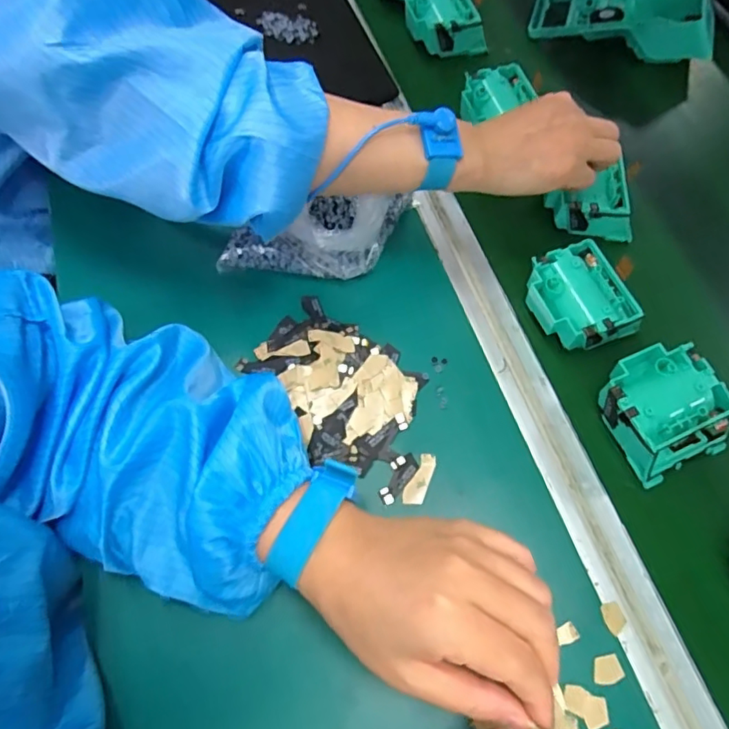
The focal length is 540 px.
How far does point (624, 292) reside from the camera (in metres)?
0.391

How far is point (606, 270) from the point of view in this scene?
40.2 cm

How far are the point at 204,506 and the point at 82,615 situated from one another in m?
0.142

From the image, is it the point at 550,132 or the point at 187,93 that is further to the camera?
the point at 550,132

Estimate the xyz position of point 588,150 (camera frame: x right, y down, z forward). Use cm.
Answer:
(16.5, -15.8, 38.1)

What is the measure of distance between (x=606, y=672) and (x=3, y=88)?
0.487 metres

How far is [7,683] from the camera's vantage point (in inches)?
10.10

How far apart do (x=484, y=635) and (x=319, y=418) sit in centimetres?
18.2

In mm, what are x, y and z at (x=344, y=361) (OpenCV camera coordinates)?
(-14, -3, 396)

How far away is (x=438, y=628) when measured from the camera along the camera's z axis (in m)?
0.242

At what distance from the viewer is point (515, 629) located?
9.83 inches

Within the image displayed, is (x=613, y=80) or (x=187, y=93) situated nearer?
(x=187, y=93)

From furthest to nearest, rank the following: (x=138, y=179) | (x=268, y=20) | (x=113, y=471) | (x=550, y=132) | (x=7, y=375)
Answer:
(x=268, y=20), (x=550, y=132), (x=138, y=179), (x=113, y=471), (x=7, y=375)

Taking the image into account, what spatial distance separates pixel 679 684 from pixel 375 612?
0.669 ft

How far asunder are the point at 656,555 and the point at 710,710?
10.2 cm

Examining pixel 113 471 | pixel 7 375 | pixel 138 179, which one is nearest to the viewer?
pixel 7 375

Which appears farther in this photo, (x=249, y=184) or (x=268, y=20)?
(x=268, y=20)

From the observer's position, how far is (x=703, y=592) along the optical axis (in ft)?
1.237

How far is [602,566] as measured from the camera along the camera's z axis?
13.55 inches

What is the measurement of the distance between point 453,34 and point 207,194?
370mm

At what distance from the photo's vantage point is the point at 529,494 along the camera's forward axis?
0.365 m

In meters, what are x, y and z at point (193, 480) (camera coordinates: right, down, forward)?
(-0.089, 0.060, 0.288)

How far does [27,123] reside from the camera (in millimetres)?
330
